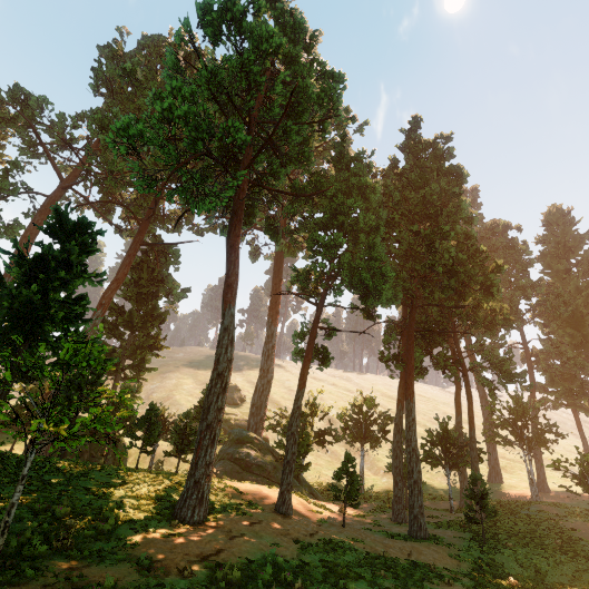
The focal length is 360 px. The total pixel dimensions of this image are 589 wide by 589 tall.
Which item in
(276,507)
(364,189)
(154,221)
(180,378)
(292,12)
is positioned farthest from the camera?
(180,378)

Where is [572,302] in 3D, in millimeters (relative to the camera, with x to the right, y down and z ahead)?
(29963, 937, 38211)

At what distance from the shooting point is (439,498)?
31397mm

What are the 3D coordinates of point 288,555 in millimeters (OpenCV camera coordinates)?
(-190, 8969, 11723)

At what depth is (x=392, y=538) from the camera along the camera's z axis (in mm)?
17981

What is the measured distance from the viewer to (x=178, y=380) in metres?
62.7

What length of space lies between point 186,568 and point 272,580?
7.73 ft

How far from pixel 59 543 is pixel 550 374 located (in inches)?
1645

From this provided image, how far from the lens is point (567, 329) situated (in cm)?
3634

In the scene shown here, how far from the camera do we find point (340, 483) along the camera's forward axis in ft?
116

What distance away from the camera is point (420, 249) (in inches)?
1078

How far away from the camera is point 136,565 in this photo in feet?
29.0

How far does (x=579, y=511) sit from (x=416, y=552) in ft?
63.9

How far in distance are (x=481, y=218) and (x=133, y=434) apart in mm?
50841

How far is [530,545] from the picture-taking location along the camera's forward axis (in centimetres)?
1906

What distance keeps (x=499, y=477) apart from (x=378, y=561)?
99.7 feet

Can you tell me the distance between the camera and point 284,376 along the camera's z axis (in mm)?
75817

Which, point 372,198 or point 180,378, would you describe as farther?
point 180,378

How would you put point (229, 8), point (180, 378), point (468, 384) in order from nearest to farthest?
point (229, 8) → point (468, 384) → point (180, 378)

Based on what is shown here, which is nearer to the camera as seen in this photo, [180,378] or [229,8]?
[229,8]

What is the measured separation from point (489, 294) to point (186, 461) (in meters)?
26.3

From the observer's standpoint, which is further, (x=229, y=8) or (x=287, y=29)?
(x=287, y=29)

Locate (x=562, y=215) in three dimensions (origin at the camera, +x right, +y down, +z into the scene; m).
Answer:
(33.03, -9.60, 44.34)
